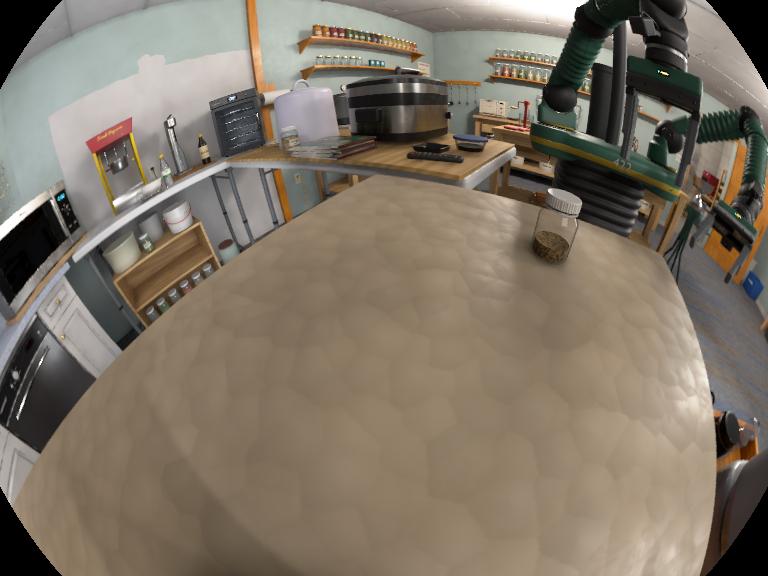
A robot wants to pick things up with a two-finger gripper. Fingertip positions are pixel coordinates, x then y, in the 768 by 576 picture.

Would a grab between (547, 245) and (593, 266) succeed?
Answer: No

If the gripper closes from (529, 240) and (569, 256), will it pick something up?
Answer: Yes

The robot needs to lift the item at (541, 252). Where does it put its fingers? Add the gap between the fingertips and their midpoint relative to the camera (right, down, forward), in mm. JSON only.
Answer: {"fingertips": [[526, 241], [571, 260]], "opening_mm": 77, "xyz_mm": [249, -56, 335]}

